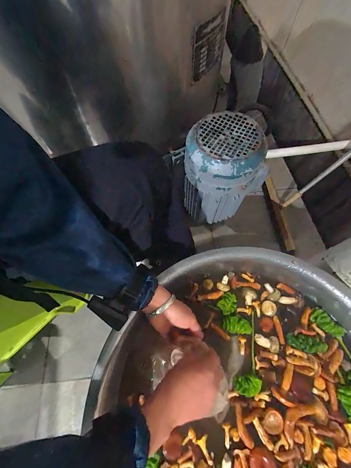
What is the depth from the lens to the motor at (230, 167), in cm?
47.7
